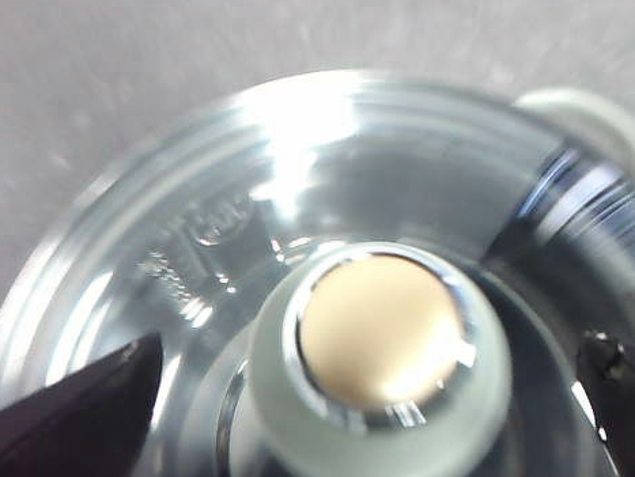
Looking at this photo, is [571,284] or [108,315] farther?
[571,284]

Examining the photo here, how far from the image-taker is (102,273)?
228mm

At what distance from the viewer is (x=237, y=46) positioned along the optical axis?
0.439m

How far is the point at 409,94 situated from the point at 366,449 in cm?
14.9

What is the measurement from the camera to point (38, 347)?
0.214m

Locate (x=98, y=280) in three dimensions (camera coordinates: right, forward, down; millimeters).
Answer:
(-77, 228, 15)

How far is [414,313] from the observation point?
15.0 cm

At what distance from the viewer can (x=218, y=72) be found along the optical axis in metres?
0.430

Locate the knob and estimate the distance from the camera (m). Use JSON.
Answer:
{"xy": [384, 367], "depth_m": 0.146}

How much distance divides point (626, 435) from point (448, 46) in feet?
1.197

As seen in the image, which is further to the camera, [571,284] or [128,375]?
[571,284]

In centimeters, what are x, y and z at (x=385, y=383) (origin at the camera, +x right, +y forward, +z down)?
(1.6, 14.4, 3.4)

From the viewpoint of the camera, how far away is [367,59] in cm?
42.9

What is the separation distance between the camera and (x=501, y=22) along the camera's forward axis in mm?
436

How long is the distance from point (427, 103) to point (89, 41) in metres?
0.296

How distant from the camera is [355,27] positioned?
0.441m

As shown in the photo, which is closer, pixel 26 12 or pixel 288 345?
pixel 288 345

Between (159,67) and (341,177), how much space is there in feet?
0.745
